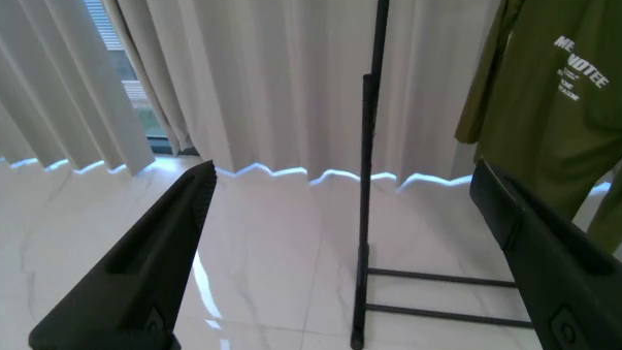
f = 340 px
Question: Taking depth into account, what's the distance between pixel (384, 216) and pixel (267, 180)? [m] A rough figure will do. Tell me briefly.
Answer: Somewhere around 0.6 meters.

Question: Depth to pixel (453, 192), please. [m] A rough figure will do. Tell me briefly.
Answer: Maybe 1.5 meters.

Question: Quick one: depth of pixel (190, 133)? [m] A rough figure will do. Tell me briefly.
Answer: I'd estimate 1.7 meters.

